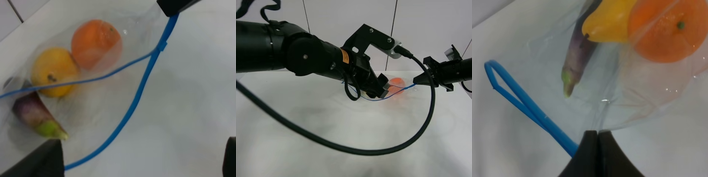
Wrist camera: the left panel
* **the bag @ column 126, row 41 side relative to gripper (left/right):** left
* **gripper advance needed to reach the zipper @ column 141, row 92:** 27 cm
